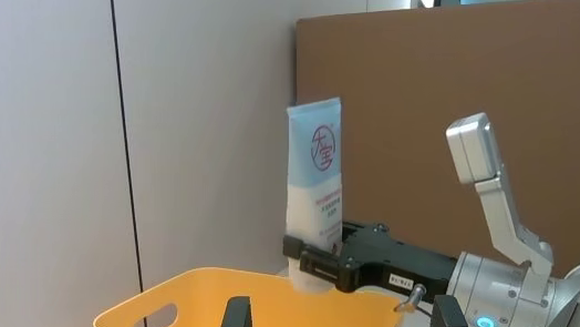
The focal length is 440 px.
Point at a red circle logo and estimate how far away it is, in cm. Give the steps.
Position in the image: (322, 142)
Opposite edges: (323, 125), (323, 171)
Apparent span = 171 − 125 = 46 px
Real span ≈ 3.8 cm
Depth = focal length × real span ÷ apparent span = 440 × 3.8 ÷ 46 = 36.3 cm
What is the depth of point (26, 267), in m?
0.411
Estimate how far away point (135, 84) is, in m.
0.514
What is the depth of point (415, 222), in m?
0.863
